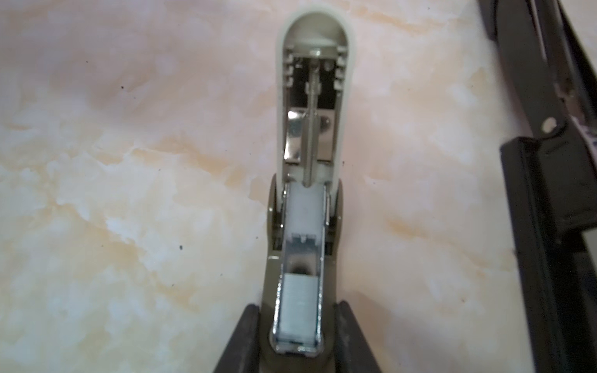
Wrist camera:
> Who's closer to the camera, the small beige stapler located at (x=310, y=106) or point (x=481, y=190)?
The small beige stapler located at (x=310, y=106)
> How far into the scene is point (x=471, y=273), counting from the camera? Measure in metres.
0.111 metres
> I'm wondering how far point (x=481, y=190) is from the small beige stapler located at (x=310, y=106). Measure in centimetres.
9.8 centimetres
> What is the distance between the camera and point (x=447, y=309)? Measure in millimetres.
105 millimetres
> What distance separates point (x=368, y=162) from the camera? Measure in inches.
5.1 inches
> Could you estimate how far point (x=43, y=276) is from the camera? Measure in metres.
0.107 metres
